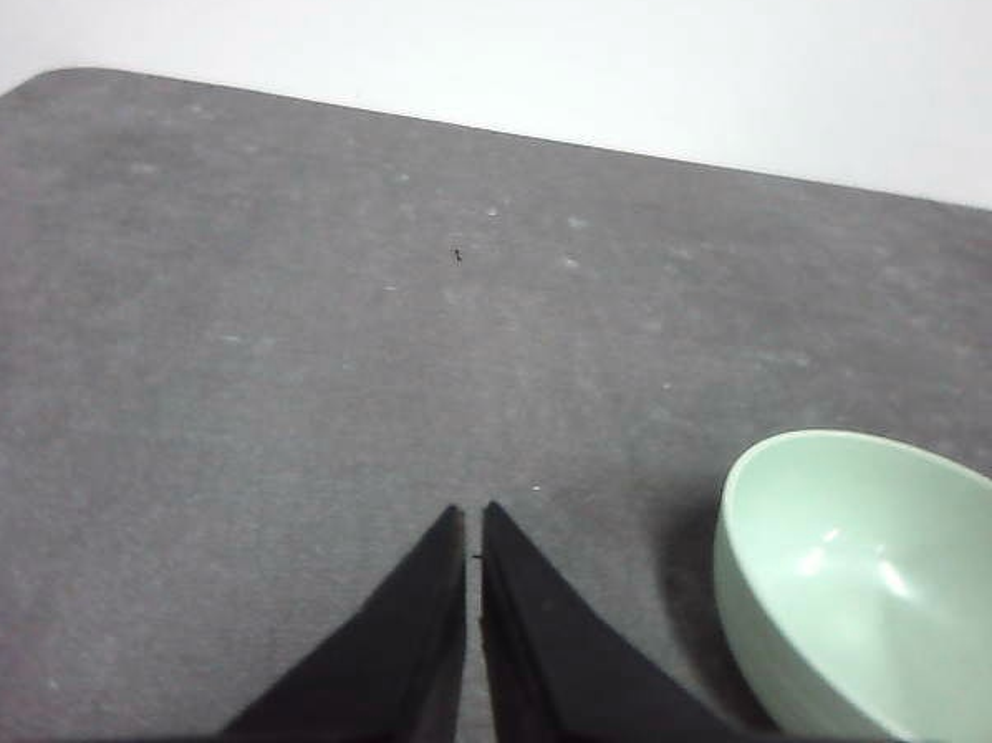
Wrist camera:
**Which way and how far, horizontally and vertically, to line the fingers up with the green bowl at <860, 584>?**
right: 142 mm; down: 111 mm

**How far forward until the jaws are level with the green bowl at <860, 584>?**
roughly 127 mm

